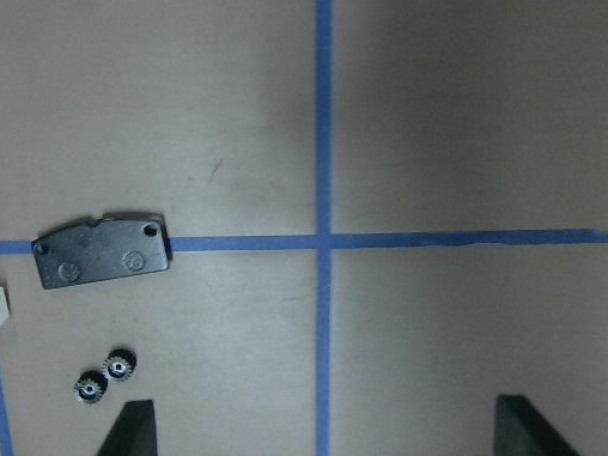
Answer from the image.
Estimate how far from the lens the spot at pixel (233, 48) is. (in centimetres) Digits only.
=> 35.4
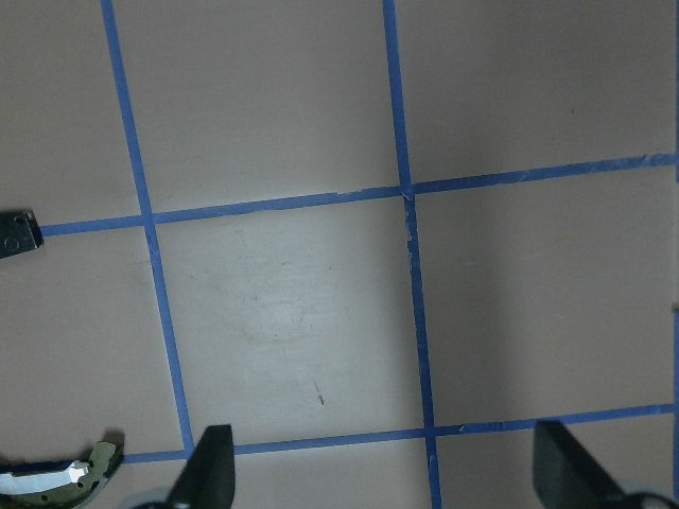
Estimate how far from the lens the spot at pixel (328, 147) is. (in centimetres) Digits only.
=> 43.8
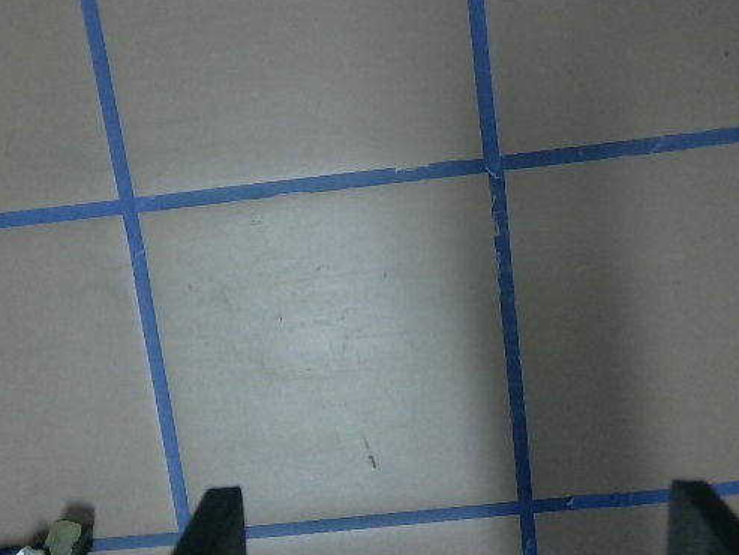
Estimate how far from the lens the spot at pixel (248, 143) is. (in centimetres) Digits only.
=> 44.6
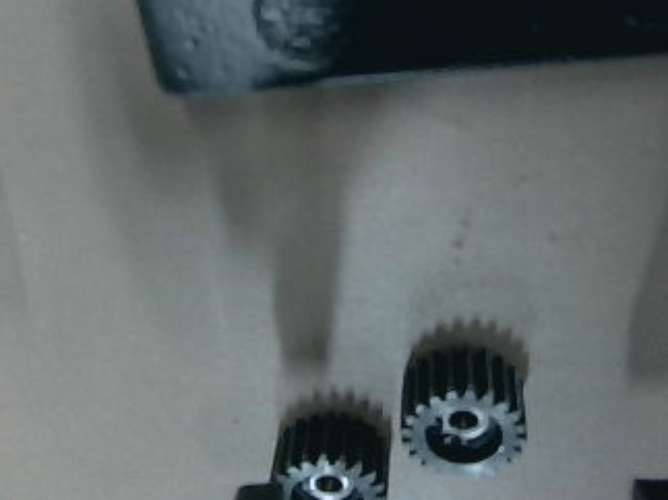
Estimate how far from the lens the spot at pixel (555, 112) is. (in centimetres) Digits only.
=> 13.8
